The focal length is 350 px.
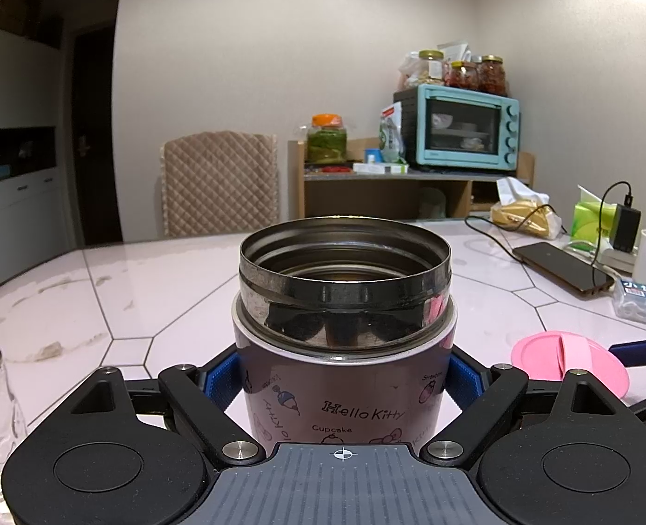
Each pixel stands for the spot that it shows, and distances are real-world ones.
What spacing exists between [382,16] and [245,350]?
4.921 feet

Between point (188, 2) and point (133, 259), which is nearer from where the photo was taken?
point (133, 259)

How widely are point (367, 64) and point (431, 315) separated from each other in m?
1.386

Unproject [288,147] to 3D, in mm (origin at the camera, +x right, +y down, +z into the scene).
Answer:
(-134, -434, 1265)

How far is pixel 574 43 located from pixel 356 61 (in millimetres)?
833

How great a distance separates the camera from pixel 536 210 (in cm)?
56.7

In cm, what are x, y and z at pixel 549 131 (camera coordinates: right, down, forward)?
(79.2, -46.8, 97.7)

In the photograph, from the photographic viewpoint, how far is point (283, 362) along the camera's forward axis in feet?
0.299

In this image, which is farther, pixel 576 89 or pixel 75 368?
pixel 576 89

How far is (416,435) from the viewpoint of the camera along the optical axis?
102 millimetres

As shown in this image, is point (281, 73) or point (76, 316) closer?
point (76, 316)

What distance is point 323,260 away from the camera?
0.125 m

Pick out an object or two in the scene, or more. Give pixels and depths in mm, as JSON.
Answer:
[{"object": "blue oven", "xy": [462, 130], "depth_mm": 1128}, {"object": "pink Hello Kitty bottle", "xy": [342, 377], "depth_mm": 87}, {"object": "chair", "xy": [221, 182], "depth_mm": 1154}]

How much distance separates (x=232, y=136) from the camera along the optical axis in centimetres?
113.4

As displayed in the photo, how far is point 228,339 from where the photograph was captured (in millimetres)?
291

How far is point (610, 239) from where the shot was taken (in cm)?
40.6

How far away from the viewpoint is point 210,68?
1.137 m

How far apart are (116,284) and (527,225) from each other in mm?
685
